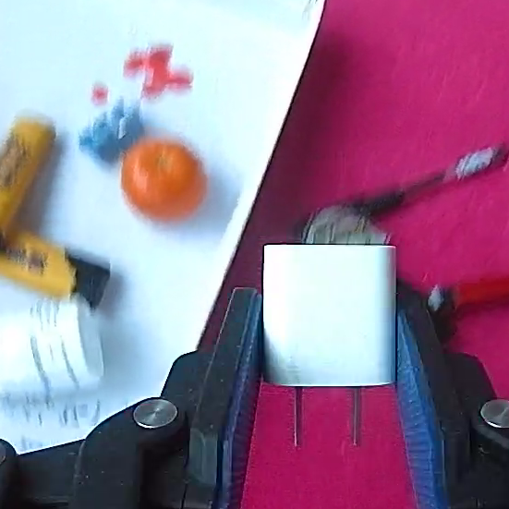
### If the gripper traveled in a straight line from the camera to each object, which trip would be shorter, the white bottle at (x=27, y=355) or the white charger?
the white charger

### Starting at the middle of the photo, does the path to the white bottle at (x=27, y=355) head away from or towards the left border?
towards

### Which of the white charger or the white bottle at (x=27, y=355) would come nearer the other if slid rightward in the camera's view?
the white bottle

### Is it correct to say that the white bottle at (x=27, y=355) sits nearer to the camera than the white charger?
no

